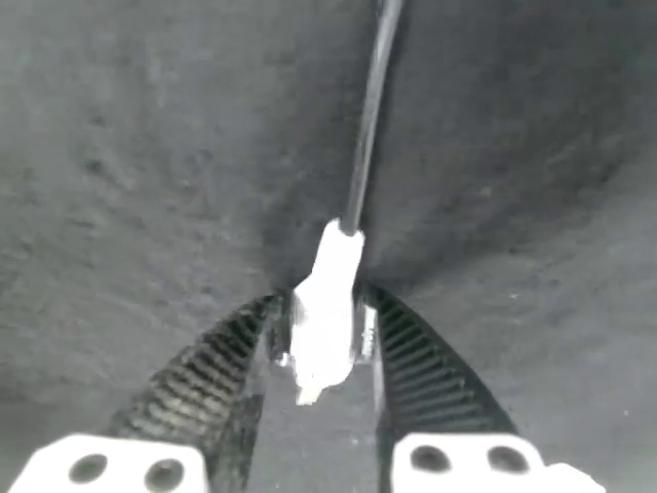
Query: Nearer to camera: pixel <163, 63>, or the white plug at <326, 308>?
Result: Pixel <163, 63>.
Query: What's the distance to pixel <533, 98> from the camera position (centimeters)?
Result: 9.1 centimeters.
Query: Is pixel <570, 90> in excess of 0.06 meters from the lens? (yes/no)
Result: Yes.
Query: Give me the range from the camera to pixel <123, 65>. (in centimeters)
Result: 8.3 centimeters.
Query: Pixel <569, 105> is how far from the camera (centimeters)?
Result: 9.3 centimeters.
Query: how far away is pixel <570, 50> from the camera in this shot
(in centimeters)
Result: 8.6 centimeters.
